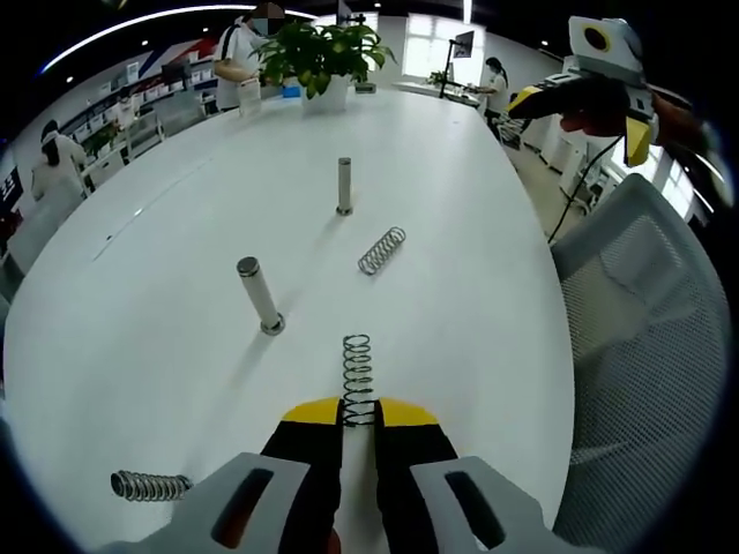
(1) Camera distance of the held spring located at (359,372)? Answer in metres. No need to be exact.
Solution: The held spring located at (359,372) lies at roughly 0.14 metres from the camera.
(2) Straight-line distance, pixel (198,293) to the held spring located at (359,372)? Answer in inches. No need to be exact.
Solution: The estimated distance from the held spring located at (359,372) to pixel (198,293) is 6 inches.
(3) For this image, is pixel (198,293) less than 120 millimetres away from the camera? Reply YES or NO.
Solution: NO
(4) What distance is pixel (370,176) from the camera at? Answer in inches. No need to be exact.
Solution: The distance from the camera to pixel (370,176) is 12 inches.
